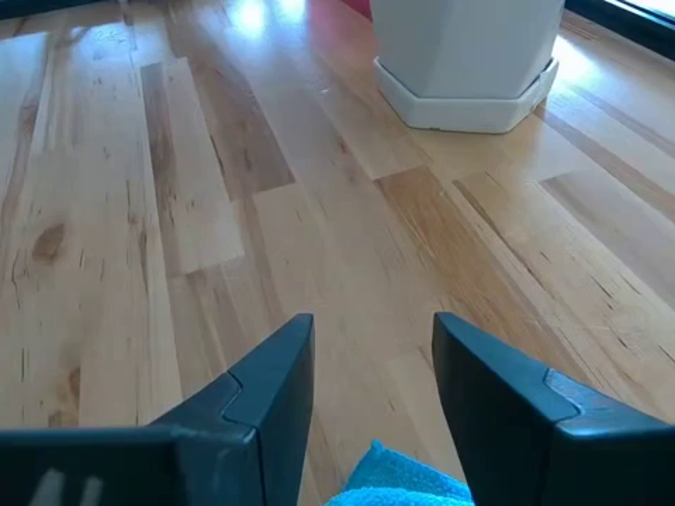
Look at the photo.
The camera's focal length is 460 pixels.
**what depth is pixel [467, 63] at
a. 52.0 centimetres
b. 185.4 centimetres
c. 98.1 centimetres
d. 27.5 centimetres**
d

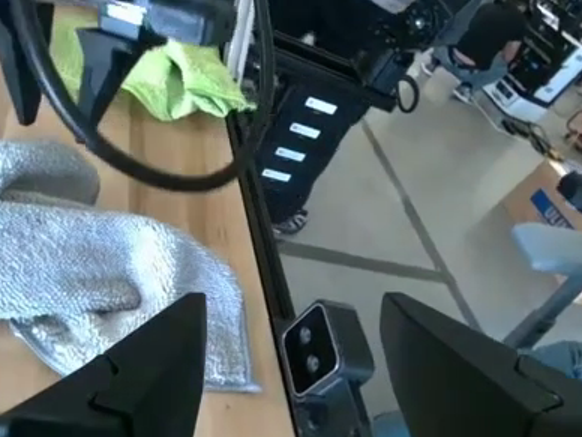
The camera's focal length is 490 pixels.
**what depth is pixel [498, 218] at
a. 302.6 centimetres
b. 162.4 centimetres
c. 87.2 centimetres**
a

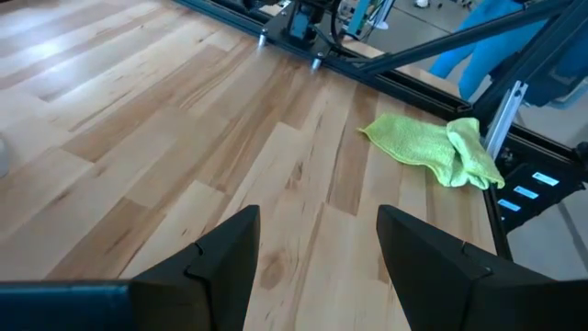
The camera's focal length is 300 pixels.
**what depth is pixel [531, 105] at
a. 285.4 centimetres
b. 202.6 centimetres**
b

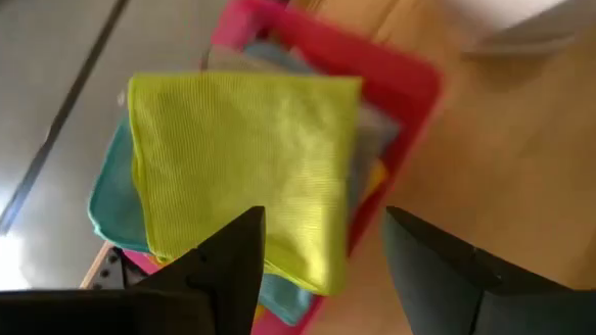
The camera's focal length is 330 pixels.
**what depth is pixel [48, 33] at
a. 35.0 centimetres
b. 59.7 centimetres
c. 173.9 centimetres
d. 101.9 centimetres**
c

